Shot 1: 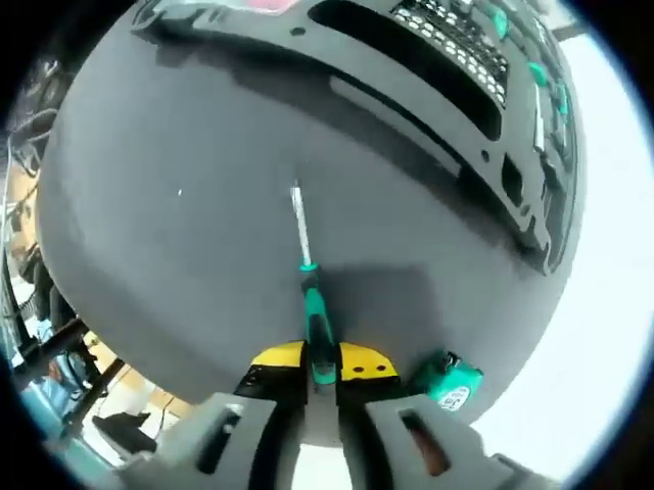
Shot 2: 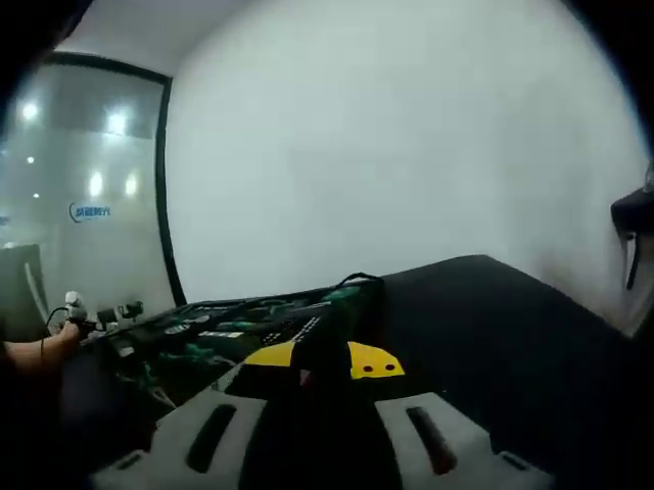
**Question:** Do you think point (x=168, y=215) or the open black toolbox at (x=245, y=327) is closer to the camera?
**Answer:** the open black toolbox at (x=245, y=327)

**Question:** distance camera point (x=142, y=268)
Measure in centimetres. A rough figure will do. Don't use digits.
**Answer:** seventy-seven centimetres

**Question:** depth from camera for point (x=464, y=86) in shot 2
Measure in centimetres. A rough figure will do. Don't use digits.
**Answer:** thirty-eight centimetres

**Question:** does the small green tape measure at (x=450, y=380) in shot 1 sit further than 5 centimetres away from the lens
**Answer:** yes

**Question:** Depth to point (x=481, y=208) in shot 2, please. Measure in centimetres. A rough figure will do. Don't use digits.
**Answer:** forty-four centimetres

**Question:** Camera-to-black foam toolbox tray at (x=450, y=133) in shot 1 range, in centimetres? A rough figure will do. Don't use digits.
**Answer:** seven centimetres

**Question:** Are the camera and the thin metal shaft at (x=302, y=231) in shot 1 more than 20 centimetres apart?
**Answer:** no

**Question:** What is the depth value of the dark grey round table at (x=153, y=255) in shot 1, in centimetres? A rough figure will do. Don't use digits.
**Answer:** nine centimetres

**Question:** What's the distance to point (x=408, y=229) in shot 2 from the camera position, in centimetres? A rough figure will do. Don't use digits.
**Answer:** fifty-three centimetres

